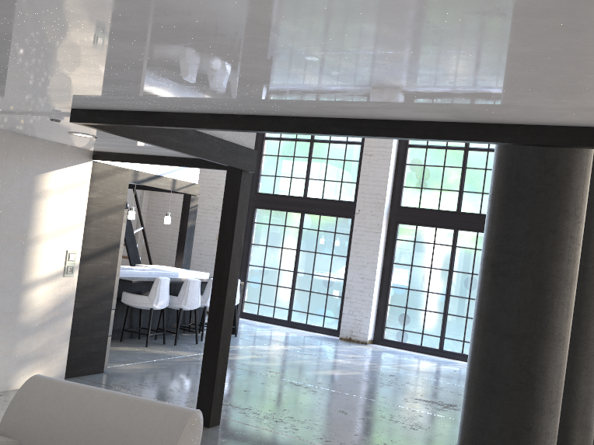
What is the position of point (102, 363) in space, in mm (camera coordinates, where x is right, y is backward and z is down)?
(-2065, -7336, 1494)

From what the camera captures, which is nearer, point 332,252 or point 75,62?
point 75,62

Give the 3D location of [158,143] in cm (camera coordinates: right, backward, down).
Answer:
(-97, -486, -55)

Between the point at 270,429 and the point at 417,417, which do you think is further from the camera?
the point at 417,417

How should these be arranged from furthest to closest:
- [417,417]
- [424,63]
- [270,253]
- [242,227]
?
1. [270,253]
2. [417,417]
3. [242,227]
4. [424,63]

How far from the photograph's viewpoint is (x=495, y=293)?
3678mm

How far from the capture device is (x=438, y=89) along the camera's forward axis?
8.32ft

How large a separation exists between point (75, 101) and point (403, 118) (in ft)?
6.23

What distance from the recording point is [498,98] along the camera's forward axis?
2542 millimetres

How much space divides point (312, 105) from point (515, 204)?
50.6 inches

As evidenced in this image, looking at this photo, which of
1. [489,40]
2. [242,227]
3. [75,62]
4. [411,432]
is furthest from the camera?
[411,432]

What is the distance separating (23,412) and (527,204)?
280cm

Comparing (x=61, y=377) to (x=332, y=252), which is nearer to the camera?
(x=61, y=377)

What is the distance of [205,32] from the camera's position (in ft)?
7.24

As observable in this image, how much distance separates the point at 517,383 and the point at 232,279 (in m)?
2.89

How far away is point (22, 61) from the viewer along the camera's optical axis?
120 inches

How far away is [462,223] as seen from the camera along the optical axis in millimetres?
11700

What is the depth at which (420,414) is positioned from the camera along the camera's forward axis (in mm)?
7234

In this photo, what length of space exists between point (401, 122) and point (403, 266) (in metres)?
9.20

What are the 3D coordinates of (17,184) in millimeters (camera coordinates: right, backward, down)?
(-2443, -6111, -331)

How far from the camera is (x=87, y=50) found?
2.67m

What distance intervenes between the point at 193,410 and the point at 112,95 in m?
1.65

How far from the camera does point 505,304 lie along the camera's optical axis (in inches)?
143
